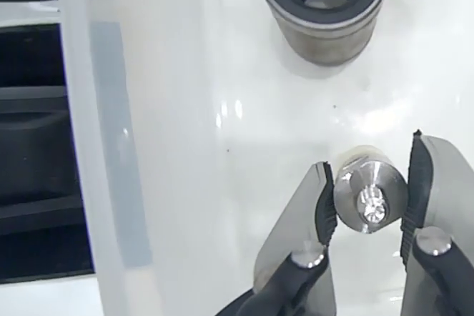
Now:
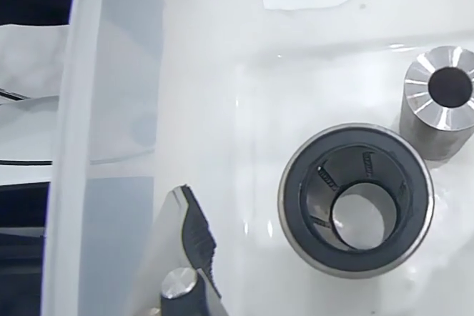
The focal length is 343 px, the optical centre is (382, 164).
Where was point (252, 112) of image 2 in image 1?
out of view
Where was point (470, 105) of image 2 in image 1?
out of view
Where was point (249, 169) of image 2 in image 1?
out of view
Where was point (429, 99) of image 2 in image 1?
out of view
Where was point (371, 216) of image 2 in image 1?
hidden
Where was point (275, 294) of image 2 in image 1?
[248, 89]
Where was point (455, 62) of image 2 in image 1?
out of view
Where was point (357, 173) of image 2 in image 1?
out of view
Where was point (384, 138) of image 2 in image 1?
out of view
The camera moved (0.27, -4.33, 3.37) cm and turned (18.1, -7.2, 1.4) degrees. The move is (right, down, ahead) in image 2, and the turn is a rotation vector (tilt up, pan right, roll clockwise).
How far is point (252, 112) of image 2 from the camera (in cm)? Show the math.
In image 1: out of view, so can't triangulate
Depth by eye ≈ 19.3 cm
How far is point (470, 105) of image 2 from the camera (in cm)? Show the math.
In image 1: out of view, so can't triangulate
Depth by eye ≈ 13.7 cm
